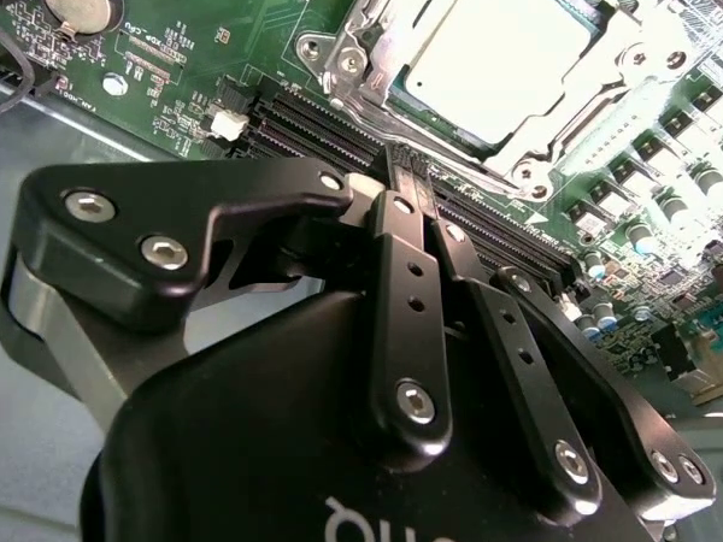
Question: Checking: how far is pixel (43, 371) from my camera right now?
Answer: Roughly 8.3cm.

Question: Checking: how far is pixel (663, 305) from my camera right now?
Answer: Roughly 21.1cm.

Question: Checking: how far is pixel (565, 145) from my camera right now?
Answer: Roughly 15.9cm.

